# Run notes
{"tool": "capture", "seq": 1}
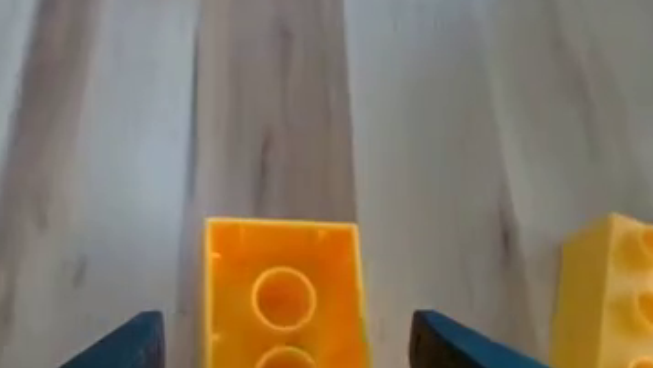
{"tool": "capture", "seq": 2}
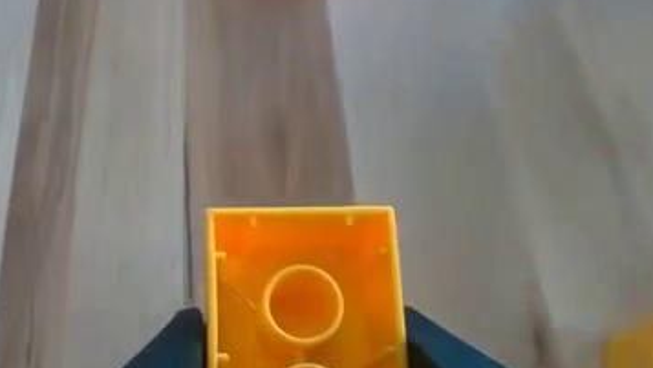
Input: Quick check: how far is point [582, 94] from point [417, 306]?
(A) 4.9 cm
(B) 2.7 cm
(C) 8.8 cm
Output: C
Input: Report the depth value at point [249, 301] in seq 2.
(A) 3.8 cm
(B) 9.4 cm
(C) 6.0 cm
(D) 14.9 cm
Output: B
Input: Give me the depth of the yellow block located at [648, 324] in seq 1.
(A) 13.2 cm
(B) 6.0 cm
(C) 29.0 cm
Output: A
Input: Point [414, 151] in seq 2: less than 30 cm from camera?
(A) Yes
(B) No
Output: A
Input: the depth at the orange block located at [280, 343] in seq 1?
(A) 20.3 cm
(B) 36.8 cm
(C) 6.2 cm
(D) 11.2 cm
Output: D
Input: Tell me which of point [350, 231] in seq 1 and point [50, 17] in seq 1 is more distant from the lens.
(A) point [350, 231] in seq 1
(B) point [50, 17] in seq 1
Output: B
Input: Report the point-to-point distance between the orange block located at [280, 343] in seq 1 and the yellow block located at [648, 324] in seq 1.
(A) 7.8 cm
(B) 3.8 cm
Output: A
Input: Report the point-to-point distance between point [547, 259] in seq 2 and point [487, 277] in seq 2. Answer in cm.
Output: 1.8 cm
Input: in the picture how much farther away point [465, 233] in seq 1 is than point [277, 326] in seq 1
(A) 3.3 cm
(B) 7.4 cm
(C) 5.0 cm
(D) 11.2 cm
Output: C
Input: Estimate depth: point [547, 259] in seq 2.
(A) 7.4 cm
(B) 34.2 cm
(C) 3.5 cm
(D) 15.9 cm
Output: D
